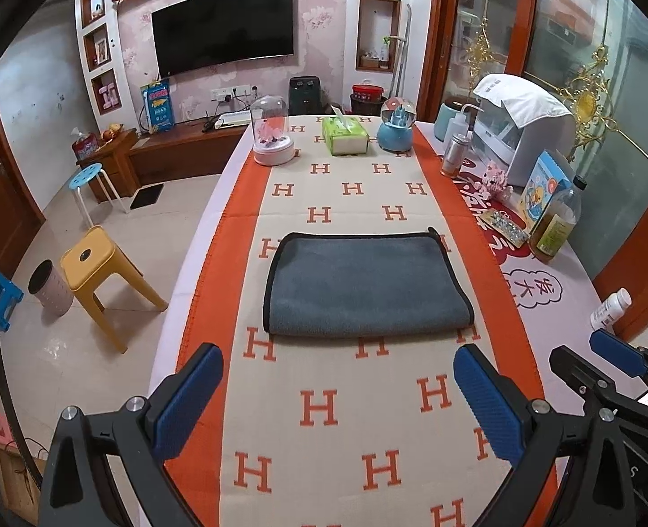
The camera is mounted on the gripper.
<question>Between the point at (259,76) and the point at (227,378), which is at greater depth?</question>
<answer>The point at (259,76).</answer>
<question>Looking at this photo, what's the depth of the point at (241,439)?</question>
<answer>0.27 metres.</answer>
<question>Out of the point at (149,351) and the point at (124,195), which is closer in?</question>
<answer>The point at (149,351).</answer>
